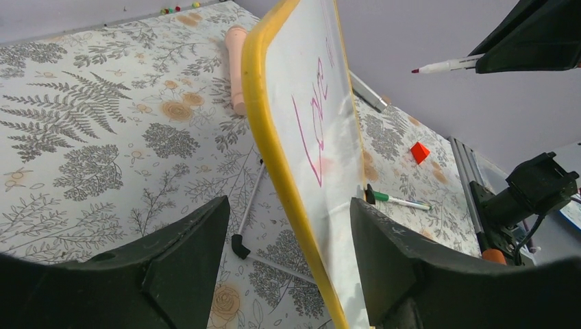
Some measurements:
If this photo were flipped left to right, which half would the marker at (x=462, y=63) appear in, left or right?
left
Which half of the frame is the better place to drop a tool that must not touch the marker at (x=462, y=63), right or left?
left
